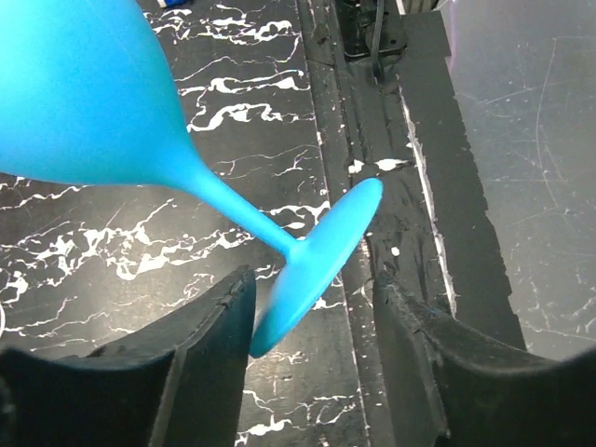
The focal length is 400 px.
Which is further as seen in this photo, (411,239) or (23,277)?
(23,277)

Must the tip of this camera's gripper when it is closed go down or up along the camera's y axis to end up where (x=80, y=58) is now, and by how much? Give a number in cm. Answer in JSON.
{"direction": "up", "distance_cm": 6.2}

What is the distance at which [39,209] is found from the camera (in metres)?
0.433

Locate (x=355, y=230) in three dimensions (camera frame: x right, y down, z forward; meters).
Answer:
(0.018, 0.002, 0.124)

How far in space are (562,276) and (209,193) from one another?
1.130 ft

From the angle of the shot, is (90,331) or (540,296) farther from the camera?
(90,331)

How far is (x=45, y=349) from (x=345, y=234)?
0.381 meters

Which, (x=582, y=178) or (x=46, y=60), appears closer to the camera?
(x=46, y=60)

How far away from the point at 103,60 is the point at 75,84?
10mm

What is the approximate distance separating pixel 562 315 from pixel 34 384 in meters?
0.398

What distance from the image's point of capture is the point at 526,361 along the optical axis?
0.209ft

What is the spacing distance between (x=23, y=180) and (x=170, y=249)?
19.2 centimetres

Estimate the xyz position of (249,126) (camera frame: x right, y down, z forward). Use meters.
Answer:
(-0.051, -0.104, 0.434)

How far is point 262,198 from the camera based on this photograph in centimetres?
40.7

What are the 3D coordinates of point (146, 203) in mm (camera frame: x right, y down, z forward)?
(-154, -20, 420)

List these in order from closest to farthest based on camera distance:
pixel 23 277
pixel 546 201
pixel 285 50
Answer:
pixel 546 201, pixel 23 277, pixel 285 50

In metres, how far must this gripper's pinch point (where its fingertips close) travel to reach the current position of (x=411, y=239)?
0.250

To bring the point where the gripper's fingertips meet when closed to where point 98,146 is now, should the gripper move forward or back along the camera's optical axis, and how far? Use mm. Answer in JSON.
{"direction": "back", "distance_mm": 29}

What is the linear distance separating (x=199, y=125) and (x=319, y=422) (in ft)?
1.046

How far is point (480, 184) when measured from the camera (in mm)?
382

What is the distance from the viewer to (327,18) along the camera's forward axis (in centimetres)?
46.9

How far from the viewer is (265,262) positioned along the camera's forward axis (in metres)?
0.385

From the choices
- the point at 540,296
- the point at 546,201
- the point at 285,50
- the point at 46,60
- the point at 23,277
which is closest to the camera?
the point at 46,60

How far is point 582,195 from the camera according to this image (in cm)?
36.8

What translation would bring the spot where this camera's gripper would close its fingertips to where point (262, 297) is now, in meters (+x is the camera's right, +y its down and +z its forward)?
(-0.039, 0.050, 0.227)

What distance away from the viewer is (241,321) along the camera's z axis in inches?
5.07

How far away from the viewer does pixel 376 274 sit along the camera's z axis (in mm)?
372
